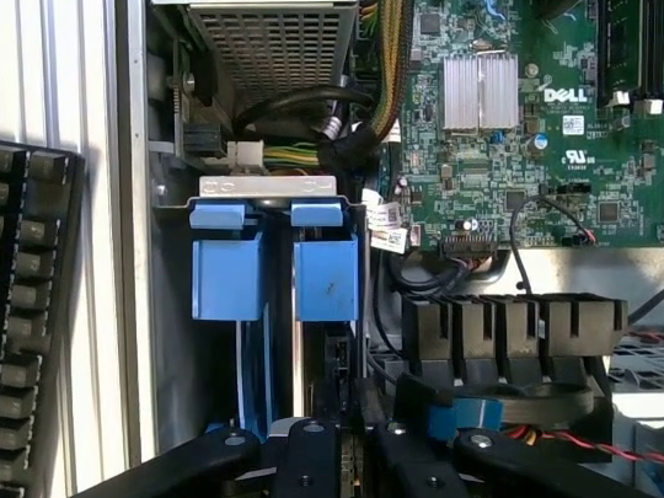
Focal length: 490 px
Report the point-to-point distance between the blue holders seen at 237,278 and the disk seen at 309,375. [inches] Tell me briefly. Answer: 1.6 inches or so.
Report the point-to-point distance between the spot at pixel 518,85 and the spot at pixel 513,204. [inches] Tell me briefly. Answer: 2.8 inches or so.
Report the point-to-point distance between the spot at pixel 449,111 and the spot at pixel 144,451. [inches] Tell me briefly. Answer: 9.4 inches or so.
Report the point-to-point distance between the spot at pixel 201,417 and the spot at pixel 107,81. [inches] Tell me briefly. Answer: 9.0 inches or so.
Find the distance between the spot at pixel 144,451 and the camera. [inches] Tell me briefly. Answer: Close to 5.7 inches.
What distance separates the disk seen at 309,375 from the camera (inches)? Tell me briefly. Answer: The depth is 6.6 inches.
